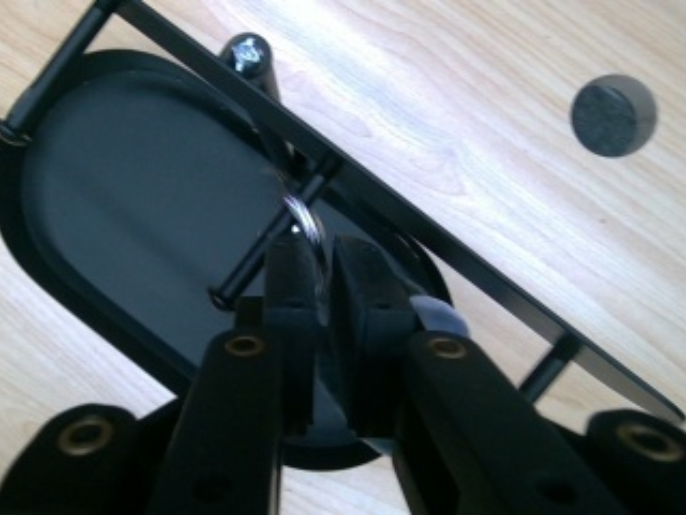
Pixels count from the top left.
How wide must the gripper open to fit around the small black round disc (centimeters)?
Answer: 5.0 centimeters.
